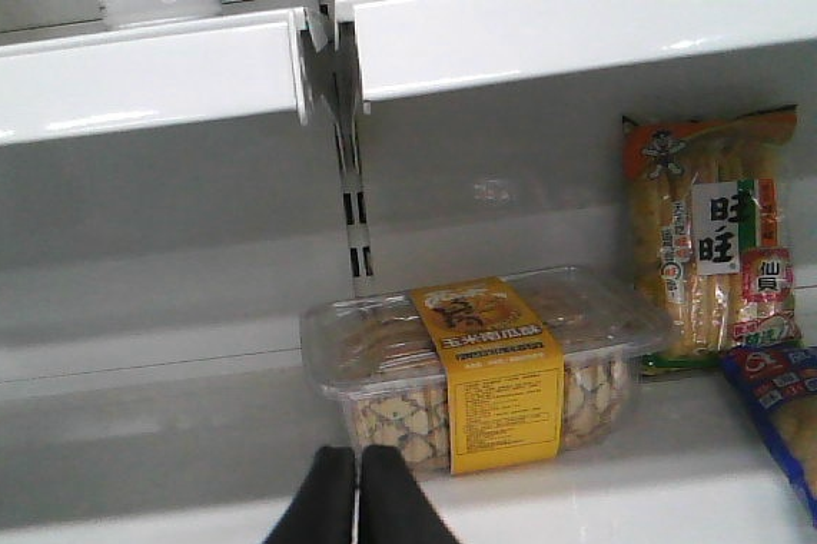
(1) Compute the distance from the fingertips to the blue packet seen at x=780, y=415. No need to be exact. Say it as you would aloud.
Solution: seventeen inches
